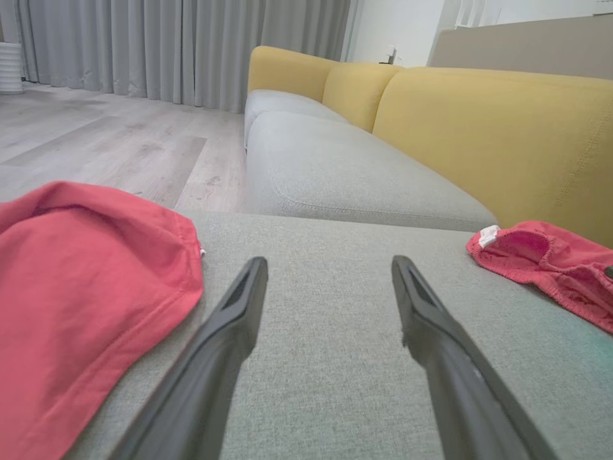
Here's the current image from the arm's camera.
(1) Pick the nearer of the surface at x=357, y=32 and the surface at x=515, y=209.
Solution: Looks like the surface at x=515, y=209.
(2) How far away from the viewer does the surface at x=468, y=136 sit?
Solution: Roughly 917 mm.
(3) Measure the surface at x=515, y=209 to the surface at x=605, y=394, straight line.
Solution: They're about 616 mm apart.
(4) Find the distance between the surface at x=520, y=45 and the camera.
Solution: It's roughly 1135 mm from the lens.
(5) What's the distance to the surface at x=605, y=394 from the camera position?
Solution: Depth: 206 mm.
(6) If you measured from the camera, how much farther would the surface at x=62, y=129 be than the surface at x=87, y=252?
Solution: 1690 mm more distance.
(7) Please estimate how far the surface at x=520, y=45 lies from the surface at x=87, y=252.
Solution: 1519 mm
